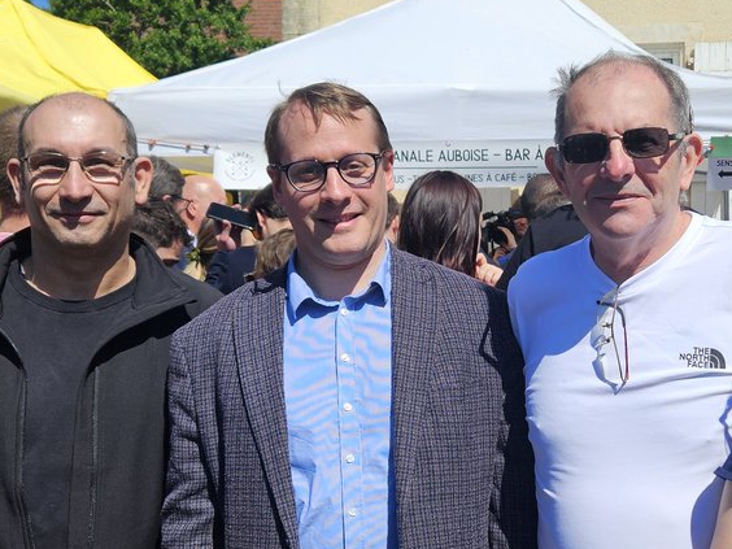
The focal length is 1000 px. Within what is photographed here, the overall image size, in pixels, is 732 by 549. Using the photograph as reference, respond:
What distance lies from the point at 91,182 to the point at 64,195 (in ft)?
0.19

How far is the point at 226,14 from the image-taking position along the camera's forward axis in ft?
73.3

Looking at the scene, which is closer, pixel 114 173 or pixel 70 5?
pixel 114 173

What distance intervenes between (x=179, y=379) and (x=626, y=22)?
7.25m

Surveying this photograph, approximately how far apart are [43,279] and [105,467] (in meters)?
0.43

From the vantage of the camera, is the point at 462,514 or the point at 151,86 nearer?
the point at 462,514

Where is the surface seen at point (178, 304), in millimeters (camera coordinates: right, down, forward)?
(-388, 63, 2145)

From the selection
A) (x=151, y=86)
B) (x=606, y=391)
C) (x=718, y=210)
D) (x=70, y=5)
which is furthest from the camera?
(x=70, y=5)

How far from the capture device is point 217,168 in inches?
185

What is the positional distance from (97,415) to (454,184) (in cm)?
183

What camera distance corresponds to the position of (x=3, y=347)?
6.85 ft

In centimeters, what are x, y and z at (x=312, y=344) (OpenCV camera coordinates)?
(-10, 13, 193)

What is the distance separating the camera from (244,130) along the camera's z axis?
466cm

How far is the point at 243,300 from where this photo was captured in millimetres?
1977

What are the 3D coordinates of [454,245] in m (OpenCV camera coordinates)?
(0.31, -0.10, 3.48)

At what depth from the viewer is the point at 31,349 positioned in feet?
6.86

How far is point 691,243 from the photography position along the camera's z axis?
1.80m

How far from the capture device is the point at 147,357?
209 centimetres

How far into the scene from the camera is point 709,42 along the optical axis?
8.06 metres

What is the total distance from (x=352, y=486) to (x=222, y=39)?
22.5m

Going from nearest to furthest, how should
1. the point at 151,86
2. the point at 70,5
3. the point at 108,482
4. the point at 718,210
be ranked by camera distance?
the point at 108,482 → the point at 151,86 → the point at 718,210 → the point at 70,5

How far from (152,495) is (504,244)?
12.3 ft

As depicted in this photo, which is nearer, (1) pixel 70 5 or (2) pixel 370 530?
(2) pixel 370 530
